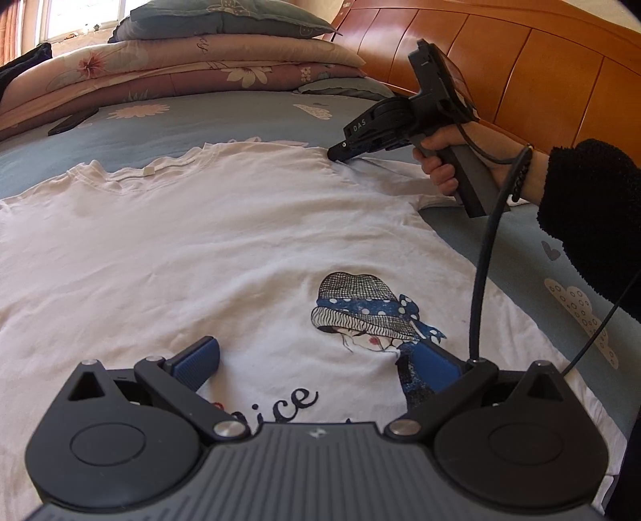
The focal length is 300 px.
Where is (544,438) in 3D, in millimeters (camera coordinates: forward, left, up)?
(45, -52, -38)

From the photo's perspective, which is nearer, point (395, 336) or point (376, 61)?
point (395, 336)

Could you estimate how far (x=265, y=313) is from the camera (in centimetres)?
17.0

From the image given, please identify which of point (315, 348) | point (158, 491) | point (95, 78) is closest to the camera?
point (158, 491)

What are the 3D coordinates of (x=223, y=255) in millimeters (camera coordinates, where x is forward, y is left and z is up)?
(202, 65, 10)

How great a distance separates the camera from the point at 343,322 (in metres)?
0.173

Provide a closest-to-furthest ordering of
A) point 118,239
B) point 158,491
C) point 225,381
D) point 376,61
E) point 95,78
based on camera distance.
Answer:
point 158,491 → point 225,381 → point 118,239 → point 95,78 → point 376,61

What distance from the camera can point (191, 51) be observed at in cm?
61.0

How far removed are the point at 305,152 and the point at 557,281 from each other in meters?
0.343

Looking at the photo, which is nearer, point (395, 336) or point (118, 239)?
point (395, 336)

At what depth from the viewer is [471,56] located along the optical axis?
2.263 feet

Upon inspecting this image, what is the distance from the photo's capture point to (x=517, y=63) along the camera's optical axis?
568mm

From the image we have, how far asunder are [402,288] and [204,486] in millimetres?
181

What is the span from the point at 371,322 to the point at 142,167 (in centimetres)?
31.0

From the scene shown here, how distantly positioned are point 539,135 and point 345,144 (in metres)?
0.671

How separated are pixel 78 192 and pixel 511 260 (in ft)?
1.524

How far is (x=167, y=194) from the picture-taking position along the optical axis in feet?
0.843

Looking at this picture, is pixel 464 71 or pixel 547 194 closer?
pixel 547 194

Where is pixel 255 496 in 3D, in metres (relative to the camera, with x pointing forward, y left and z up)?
(0.041, 0.011, -0.040)

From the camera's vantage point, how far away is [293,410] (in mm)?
126

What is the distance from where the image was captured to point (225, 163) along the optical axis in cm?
31.9

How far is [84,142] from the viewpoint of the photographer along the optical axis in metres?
0.351
